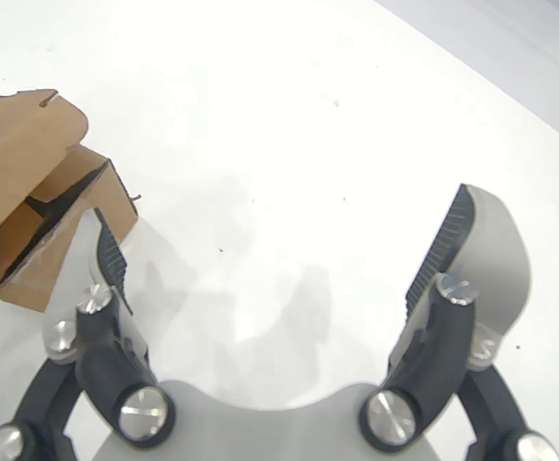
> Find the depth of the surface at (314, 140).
11.9 inches
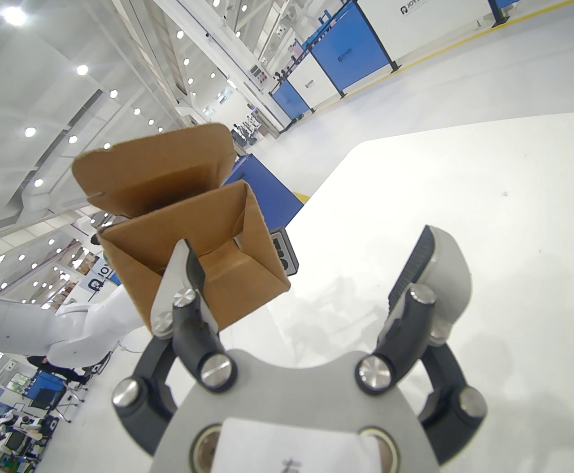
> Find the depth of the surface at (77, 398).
130.1 inches
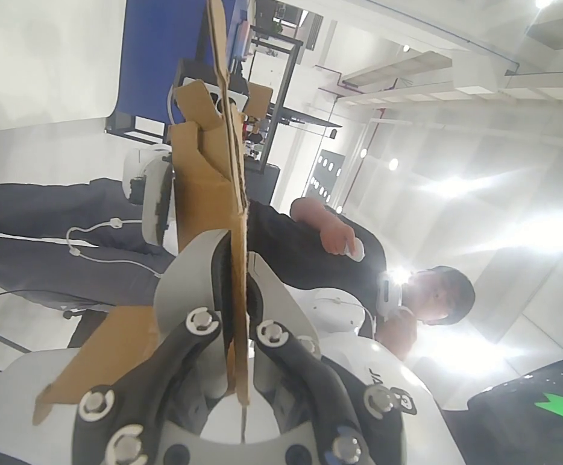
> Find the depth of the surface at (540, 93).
263.9 inches
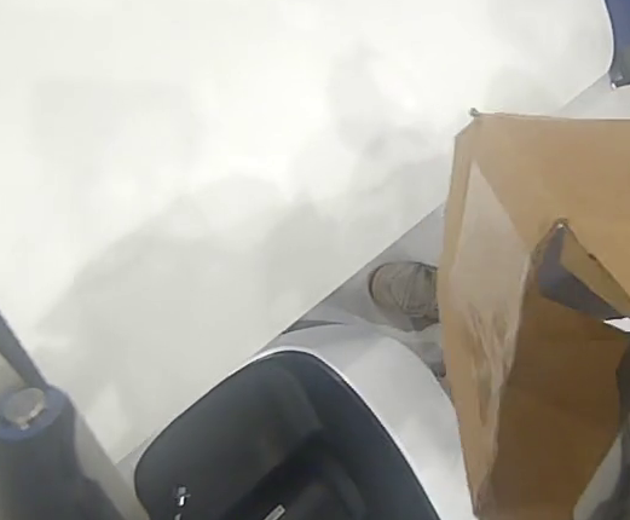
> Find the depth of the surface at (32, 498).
3.0 inches
